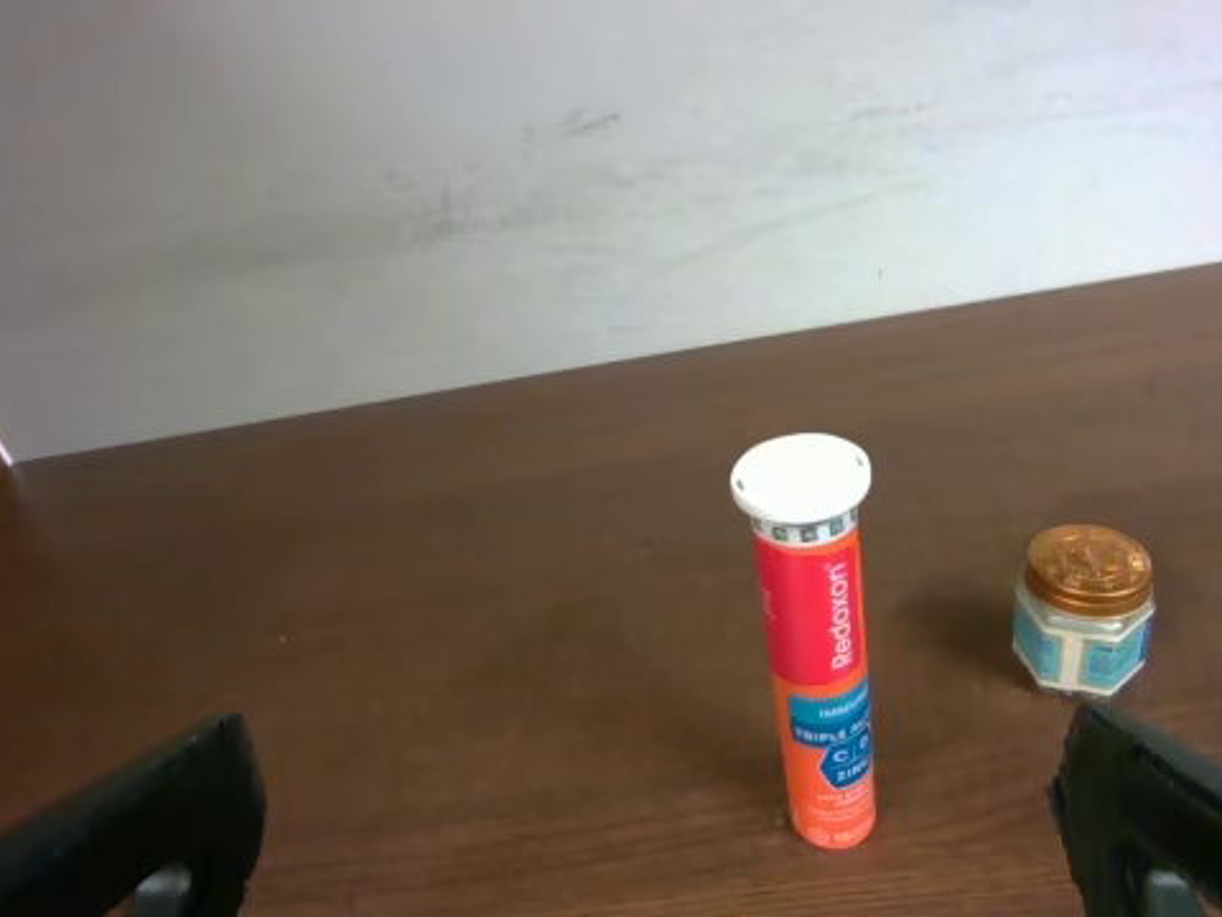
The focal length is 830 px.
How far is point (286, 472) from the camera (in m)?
0.572
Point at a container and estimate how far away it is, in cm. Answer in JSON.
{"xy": [803, 475], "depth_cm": 20.0}
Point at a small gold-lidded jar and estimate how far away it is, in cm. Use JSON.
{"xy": [1085, 607], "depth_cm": 27.2}
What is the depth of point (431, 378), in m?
0.650
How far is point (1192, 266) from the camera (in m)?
0.606
